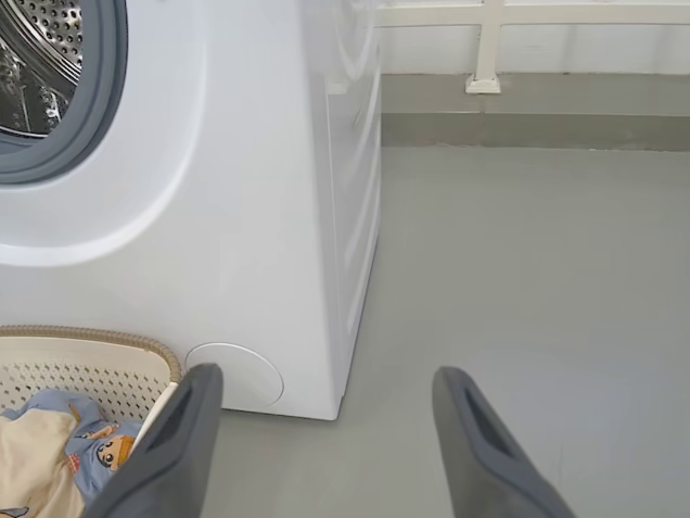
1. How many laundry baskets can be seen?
There is one laundry basket, partly in view at the lower left.
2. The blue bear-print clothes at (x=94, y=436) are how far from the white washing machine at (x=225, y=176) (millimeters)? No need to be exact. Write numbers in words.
Two hundred eighty-five millimetres
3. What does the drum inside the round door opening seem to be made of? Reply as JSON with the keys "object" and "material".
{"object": "drum", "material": "metal"}
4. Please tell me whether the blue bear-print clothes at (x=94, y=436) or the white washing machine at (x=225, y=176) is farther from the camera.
The blue bear-print clothes
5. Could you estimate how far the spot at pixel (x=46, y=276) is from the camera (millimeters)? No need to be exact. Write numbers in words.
Four hundred ninety-four millimetres
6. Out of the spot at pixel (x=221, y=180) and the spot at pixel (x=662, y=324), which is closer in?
The spot at pixel (x=221, y=180)
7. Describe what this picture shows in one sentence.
A gripper's two grey fingers reach toward a white front-loading washing machine on a grey floor, with a basket of clothes at the lower left and a low ledge with a white railing behind.
